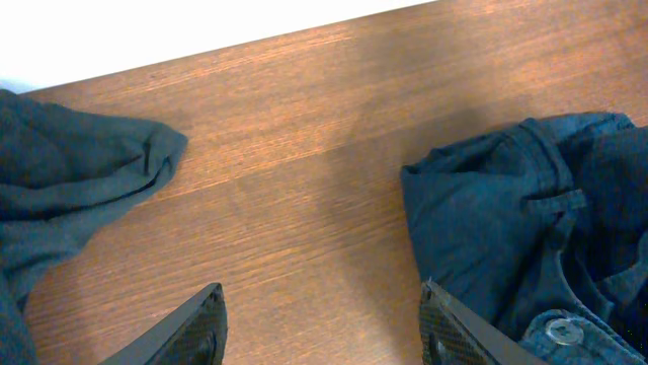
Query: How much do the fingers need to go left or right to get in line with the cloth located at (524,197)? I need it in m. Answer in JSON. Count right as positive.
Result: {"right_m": 0.148}
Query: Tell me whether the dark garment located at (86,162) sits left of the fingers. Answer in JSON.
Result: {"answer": true}
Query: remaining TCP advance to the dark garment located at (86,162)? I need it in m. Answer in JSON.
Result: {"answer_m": 0.205}
